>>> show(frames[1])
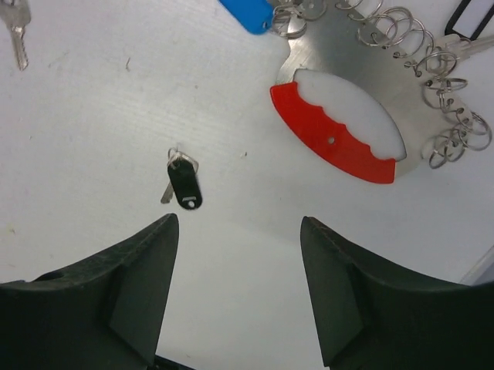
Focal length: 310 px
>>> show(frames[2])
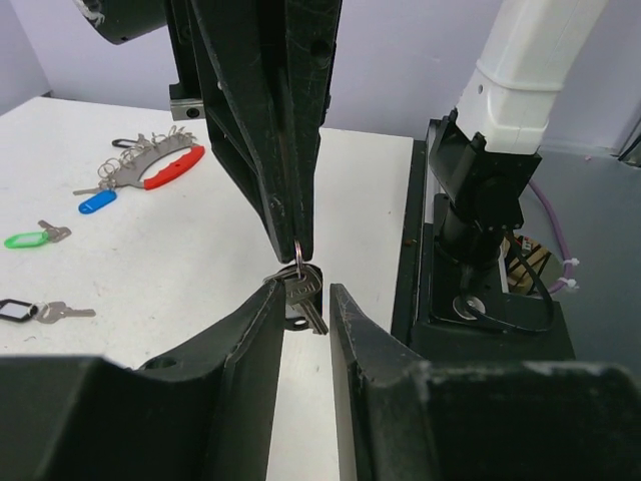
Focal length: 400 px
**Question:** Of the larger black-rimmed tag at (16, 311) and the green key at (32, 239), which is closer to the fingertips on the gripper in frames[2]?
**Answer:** larger black-rimmed tag

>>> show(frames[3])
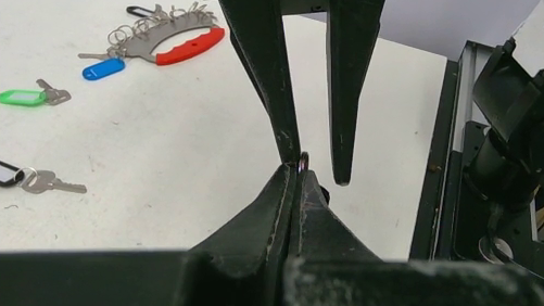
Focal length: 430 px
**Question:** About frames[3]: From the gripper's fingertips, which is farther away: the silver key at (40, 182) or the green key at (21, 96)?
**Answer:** green key

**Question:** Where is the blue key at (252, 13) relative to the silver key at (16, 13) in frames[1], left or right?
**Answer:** right

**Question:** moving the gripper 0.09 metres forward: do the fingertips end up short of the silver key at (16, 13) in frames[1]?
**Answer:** Yes.

